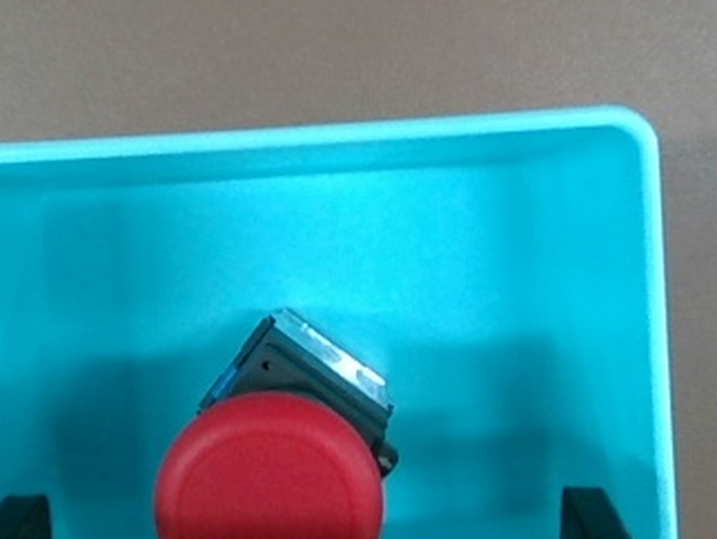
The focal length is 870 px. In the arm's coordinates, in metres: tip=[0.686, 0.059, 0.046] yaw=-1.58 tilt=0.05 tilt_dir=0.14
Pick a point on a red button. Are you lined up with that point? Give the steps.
Red button: pixel (272, 502)
Spot straight below the gripper: (311, 511)
Error right in the image ≈ -0.005 m
Error up in the image ≈ 0.011 m
Image right, in the arm's axes = (cos(yaw), sin(yaw)) = (cos(-1.58), sin(-1.58)) = (-0.009, -1.000)
Image up, in the arm's axes = (-sin(yaw), cos(yaw)) = (1.000, -0.009)
Move = error right * image right + error up * image up = -0.005 * (-0.009, -1.000) + 0.011 * (1.000, -0.009) = (0.011, 0.005) m
Goal = tip + move = (0.686, 0.059) + (0.011, 0.005) = (0.697, 0.064) m
Distance to move = sqrt(0.011^2 + 0.005^2) = 0.012 m
Lined up (within 0.02 m)? 0.012 < 0.02, so yes
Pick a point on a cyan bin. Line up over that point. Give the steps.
Cyan bin: pixel (248, 150)
Spot straight below the gripper: (311, 511)
Error right in the image ≈ -0.010 m
Error up in the image ≈ 0.069 m
Image right, in the arm's axes = (cos(yaw), sin(yaw)) = (cos(-1.58), sin(-1.58)) = (-0.009, -1.000)
Image up, in the arm's axes = (-sin(yaw), cos(yaw)) = (1.000, -0.009)
Move = error right * image right + error up * image up = -0.010 * (-0.009, -1.000) + 0.069 * (1.000, -0.009) = (0.069, 0.009) m
Goal = tip + move = (0.686, 0.059) + (0.069, 0.009) = (0.755, 0.068) m
Distance to move = sqrt(0.069^2 + 0.009^2) = 0.070 m
Lined up before moving (within 0.02 m)? 0.070 >= 0.02, so no
